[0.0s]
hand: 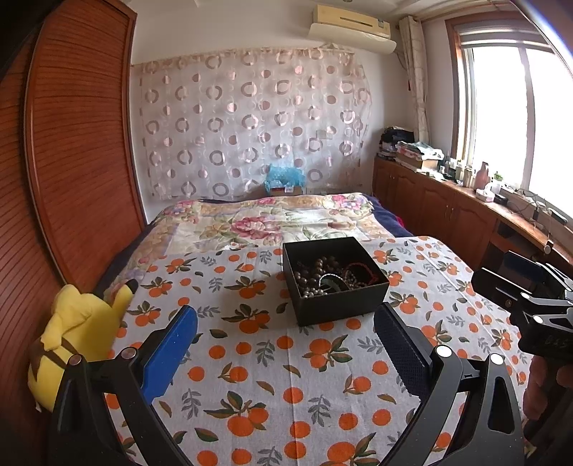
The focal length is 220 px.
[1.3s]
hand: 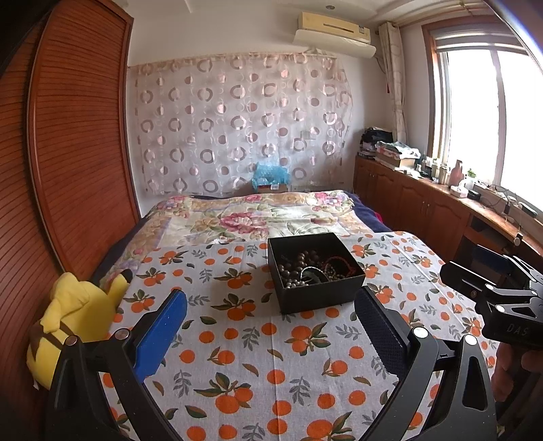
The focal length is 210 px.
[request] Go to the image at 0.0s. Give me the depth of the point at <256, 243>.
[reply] 101.8 centimetres, roughly.
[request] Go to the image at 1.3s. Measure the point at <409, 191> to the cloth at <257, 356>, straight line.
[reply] 171.8 centimetres or so.
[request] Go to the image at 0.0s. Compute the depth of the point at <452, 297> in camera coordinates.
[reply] Approximately 30.8 centimetres.
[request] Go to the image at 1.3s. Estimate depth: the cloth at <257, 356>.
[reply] Roughly 23.1 centimetres from the viewpoint.
